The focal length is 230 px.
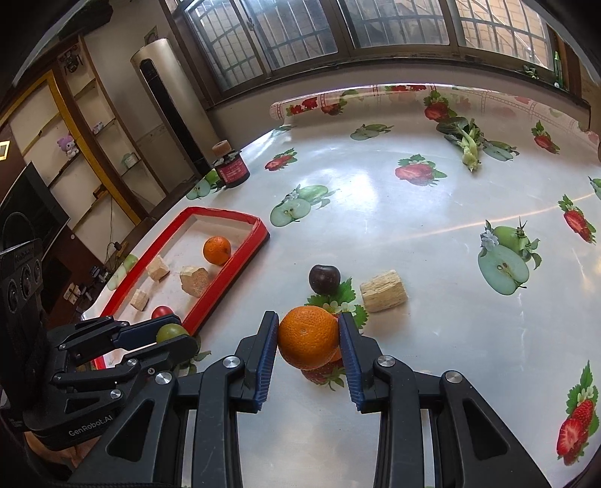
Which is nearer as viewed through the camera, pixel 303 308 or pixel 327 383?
pixel 303 308

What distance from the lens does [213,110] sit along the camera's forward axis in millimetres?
1685

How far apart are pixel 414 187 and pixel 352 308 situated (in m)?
0.183

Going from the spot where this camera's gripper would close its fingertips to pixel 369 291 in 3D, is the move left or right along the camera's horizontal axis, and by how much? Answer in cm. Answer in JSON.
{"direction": "right", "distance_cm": 4.7}

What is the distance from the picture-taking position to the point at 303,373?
0.553 feet

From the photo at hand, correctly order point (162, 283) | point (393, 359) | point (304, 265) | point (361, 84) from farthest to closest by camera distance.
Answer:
point (361, 84), point (162, 283), point (304, 265), point (393, 359)

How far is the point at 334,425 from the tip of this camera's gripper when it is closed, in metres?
0.086

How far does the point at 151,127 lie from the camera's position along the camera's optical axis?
1518mm

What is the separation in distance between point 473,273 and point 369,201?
15.4 cm

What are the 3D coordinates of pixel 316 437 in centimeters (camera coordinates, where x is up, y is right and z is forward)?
(-13.0, 0.7, 13.1)

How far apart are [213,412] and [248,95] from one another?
1.935m

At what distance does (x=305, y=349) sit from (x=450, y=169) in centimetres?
31.5

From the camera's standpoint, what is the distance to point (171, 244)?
36.1 cm

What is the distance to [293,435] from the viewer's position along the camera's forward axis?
136 mm

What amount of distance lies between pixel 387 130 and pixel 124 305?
596mm

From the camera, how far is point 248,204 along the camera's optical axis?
363 millimetres

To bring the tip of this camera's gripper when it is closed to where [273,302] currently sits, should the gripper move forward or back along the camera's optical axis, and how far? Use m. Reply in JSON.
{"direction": "forward", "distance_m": 0.093}

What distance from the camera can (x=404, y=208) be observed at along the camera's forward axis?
0.247 meters

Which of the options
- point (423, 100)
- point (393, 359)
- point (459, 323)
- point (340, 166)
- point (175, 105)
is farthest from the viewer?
point (175, 105)

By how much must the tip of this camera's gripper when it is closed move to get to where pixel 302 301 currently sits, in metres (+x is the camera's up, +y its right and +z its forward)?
(-0.004, -0.005, 0.084)

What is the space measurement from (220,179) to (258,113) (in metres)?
1.478

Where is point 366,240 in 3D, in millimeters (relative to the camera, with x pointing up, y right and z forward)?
(19, 62, 235)

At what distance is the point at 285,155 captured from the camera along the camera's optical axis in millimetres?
453

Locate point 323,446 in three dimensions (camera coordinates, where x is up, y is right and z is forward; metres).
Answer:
(-0.135, 0.012, 0.125)

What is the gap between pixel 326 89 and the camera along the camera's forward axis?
1.133m

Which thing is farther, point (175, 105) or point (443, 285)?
point (175, 105)

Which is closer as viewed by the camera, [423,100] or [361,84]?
[423,100]
